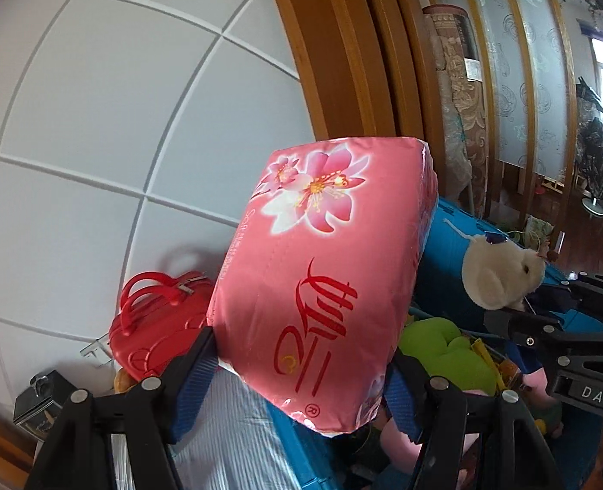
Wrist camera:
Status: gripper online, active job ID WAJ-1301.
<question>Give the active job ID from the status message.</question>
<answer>WAJ-1301</answer>
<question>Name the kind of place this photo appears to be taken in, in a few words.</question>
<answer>Indoors, in a room</answer>
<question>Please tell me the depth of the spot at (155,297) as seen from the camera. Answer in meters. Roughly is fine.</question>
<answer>0.52m</answer>
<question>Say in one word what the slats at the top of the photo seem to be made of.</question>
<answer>Wood</answer>
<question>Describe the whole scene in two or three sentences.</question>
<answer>A black gripper holds a pink plastic-wrapped pack printed with flowers and red writing. Behind it, a red bag-like item with a handle sits by a white panelled wall, and a blue container on the right holds stuffed toys. Wooden slats and part of another room show in the background.</answer>
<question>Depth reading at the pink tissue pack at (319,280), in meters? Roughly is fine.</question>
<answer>0.09m</answer>
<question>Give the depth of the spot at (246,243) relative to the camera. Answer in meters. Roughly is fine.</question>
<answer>0.11m</answer>
